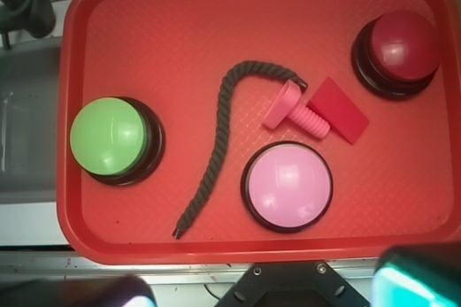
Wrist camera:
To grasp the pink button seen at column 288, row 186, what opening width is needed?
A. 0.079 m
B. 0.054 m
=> A
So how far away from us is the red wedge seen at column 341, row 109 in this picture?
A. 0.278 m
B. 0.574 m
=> A
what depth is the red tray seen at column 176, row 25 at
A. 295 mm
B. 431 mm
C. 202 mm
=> A
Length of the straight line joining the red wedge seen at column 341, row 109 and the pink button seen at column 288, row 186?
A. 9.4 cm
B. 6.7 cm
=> A
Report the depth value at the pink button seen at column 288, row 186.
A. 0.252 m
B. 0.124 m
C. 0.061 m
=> A
